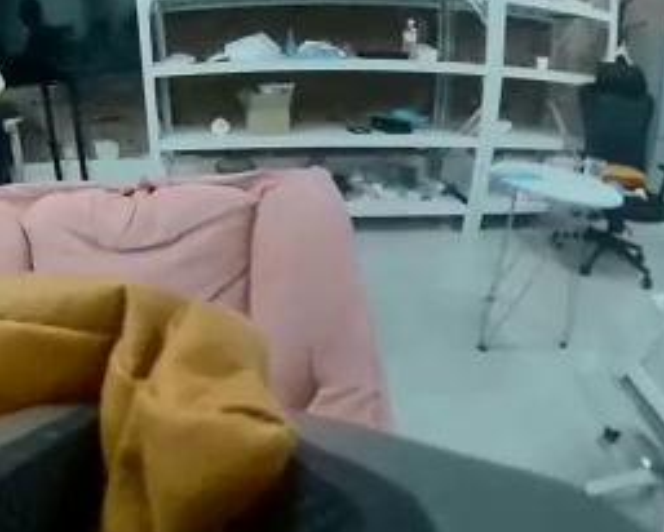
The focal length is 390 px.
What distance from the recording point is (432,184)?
109.19 inches

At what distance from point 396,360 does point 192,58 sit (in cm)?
198.4

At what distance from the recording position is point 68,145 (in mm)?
2206

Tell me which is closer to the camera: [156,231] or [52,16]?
[156,231]

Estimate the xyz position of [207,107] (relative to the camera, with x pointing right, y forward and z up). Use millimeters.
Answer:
(-781, 2414, 1076)

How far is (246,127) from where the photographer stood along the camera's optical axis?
2.293 m

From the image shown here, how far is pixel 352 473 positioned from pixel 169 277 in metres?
0.518

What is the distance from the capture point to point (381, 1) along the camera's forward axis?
90.39 inches

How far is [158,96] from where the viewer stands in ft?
7.421

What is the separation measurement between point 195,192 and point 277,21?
2.246 m

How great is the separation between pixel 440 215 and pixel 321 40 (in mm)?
1445

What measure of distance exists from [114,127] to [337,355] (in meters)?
2.553

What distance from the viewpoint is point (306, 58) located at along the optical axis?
1.953 m

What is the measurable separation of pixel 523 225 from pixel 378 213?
1.130 metres

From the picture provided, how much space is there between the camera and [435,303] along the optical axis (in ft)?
6.370

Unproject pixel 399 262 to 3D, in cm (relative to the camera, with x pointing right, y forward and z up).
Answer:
(36.7, 227.1, 1.9)

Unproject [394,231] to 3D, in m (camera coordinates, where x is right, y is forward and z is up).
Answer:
(0.394, 2.608, 0.215)

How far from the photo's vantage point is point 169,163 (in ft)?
7.117

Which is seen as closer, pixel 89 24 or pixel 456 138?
pixel 89 24

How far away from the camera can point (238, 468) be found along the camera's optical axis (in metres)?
0.085

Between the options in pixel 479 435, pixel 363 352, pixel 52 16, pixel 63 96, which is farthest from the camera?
pixel 63 96

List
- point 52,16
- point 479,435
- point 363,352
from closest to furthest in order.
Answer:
point 363,352, point 479,435, point 52,16
